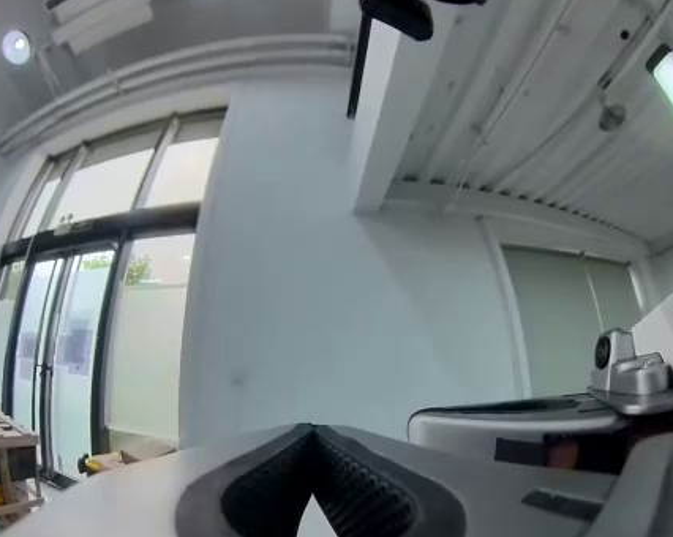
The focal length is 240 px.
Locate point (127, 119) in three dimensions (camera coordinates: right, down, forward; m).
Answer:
(-2.786, -2.233, 2.399)

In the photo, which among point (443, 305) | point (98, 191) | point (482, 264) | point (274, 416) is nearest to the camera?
point (274, 416)

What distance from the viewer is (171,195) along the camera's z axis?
212.2 centimetres

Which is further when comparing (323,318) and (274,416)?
(323,318)

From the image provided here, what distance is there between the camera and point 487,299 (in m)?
1.584

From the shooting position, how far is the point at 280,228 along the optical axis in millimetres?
1633

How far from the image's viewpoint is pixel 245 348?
125.6 cm

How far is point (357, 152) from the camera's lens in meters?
1.585

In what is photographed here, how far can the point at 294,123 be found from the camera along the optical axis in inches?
86.25

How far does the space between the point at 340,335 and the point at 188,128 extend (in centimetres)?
326.1

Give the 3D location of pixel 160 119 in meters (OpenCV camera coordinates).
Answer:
(-2.328, -2.180, 2.595)

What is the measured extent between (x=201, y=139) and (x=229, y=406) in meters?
2.969

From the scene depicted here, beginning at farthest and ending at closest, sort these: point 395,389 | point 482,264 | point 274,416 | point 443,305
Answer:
point 482,264 > point 443,305 > point 395,389 > point 274,416

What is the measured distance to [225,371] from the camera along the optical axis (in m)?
1.181

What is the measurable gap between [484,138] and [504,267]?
95.4 cm

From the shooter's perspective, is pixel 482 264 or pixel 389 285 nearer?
pixel 389 285

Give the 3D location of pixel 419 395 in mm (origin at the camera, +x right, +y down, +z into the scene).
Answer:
(502, 725, 1244)

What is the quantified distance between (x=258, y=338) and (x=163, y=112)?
133.72 inches

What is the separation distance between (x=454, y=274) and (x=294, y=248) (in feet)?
3.669

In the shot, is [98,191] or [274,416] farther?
[98,191]

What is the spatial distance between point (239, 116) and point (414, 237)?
7.000ft

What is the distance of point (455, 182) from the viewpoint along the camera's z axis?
1.843 meters

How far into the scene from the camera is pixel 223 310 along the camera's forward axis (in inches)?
52.77
